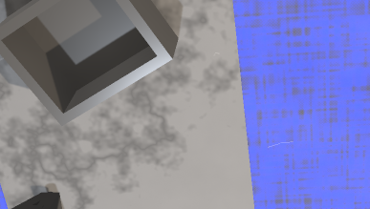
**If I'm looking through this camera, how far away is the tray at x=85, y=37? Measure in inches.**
18.4

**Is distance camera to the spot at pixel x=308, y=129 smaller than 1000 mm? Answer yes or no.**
yes

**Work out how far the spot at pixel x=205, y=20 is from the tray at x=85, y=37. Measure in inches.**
3.6

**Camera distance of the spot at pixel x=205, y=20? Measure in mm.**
456

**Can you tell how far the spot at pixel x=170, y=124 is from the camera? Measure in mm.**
498

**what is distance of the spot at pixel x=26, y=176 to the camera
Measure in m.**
0.532

